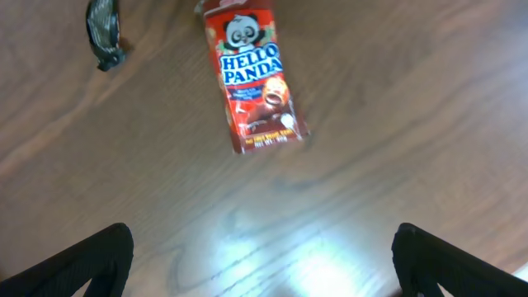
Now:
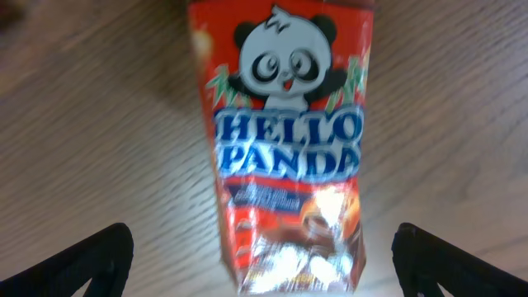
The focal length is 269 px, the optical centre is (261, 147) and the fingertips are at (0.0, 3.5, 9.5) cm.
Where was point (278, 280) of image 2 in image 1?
[261, 140]
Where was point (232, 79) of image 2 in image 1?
[225, 44]
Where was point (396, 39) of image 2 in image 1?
[291, 18]
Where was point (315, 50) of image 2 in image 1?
[252, 25]
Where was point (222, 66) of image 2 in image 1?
[220, 40]
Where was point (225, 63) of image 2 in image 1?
[221, 39]
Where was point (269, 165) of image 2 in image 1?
[245, 77]
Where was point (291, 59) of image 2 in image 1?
[244, 31]
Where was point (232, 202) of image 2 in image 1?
[232, 97]
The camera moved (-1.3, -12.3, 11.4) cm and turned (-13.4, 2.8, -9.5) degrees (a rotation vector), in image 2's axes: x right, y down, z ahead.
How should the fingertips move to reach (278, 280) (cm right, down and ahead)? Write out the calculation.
Match in image 1: (261, 140)
Lens distortion: small
With the camera's turn undone = (261, 140) rotated by (13.4, -2.8, 9.5) degrees = (254, 75)
Disparity in y = 75 - 280 = -205 px
Pixels from centre = 75 - 147 = -72 px
Depth = (focal length * move down - pixels from centre * move ahead) / disparity = (269 * (-12.3) - (-72) * 11.4) / (-205) = (-3308.7 - (-820.8)) / (-205) = -2487.9 / (-205) = 12.1 cm
Right of the camera = (x - centre x) * depth / focal length = (278 - 261) * 12.1 / 269 = 0.8 cm
Down from the camera = (y - centre y) * depth / focal length = (280 - 147) * 12.1 / 269 = 6.0 cm
Offset = (right, down, depth) - fingertips = (0.8, 6.0, 12.1) - (0.0, 3.5, 9.5) = (0.8, 2.5, 2.6) cm
Between the fingers? no
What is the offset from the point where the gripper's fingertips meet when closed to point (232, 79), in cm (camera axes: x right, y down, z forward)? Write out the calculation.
Match in image 1: (225, 44)
Lens distortion: small
With the camera's turn undone = (225, 44) rotated by (13.4, -2.8, 9.5) degrees = (232, -44)
Disparity in y = -44 - 79 = -123 px
Pixels from centre = -44 - 147 = -191 px
Depth = (focal length * move down - pixels from centre * move ahead) / disparity = (269 * (-12.3) - (-191) * 11.4) / (-123) = (-3308.7 - (-2177.4)) / (-123) = -1131.3 / (-123) = 9.2 cm
Right of the camera = (x - centre x) * depth / focal length = (232 - 261) * 9.2 / 269 = -1.0 cm
Down from the camera = (y - centre y) * depth / focal length = (79 - 147) * 9.2 / 269 = -2.3 cm
Offset = (right, down, depth) - fingertips = (-1.0, -2.3, 9.2) - (0.0, 3.5, 9.5) = (-1.0, -5.8, -0.3) cm
Between the fingers? no
